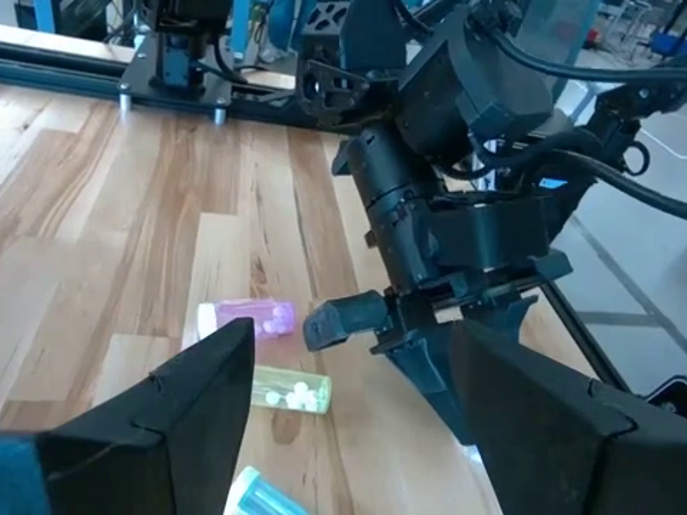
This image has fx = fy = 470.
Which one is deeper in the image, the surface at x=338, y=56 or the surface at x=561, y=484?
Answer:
the surface at x=338, y=56
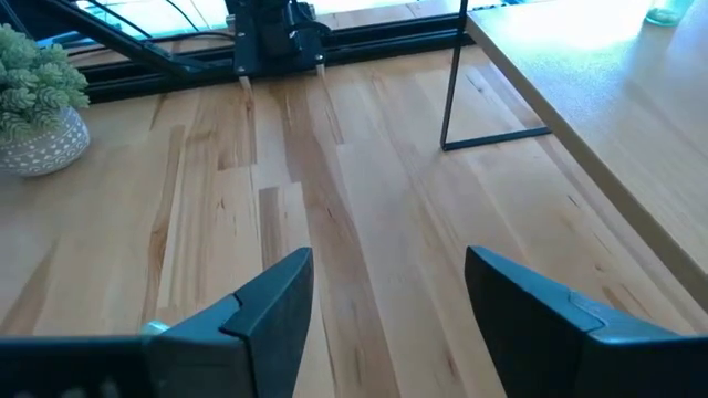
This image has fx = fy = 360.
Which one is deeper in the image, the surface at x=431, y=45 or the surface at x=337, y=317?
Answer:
the surface at x=431, y=45
